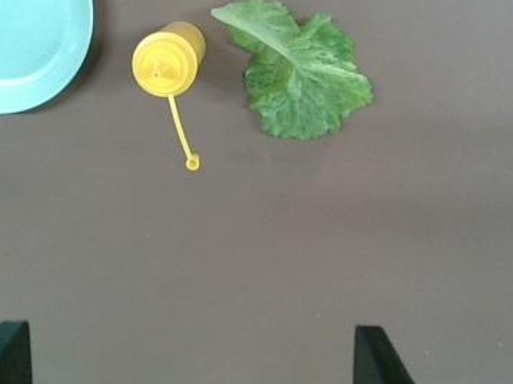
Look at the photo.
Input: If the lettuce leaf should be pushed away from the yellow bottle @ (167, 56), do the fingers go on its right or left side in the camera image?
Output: left
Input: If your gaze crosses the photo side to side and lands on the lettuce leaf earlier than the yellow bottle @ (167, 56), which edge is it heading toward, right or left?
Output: left
